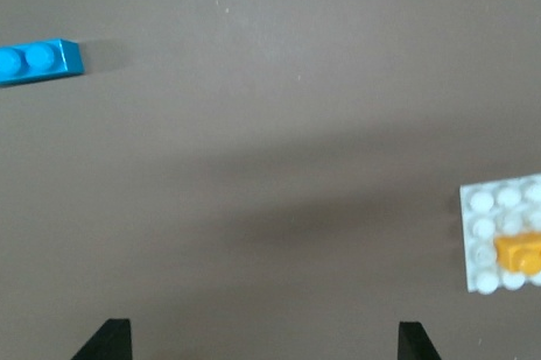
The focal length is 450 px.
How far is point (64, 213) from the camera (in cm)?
49.7
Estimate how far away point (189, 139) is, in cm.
49.0
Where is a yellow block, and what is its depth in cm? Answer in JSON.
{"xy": [526, 253], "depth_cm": 47.8}
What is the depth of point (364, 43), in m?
0.481
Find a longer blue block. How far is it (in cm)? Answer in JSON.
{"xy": [51, 58], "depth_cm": 42.2}
